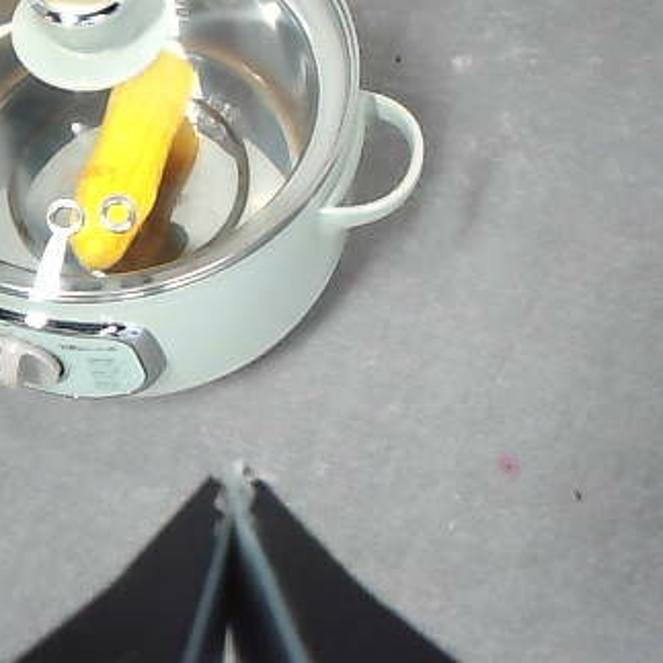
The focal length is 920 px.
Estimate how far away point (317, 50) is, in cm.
43.9
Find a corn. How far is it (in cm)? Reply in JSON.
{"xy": [134, 163], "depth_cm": 47.0}
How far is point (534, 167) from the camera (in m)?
0.56
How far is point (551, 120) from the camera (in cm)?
57.5
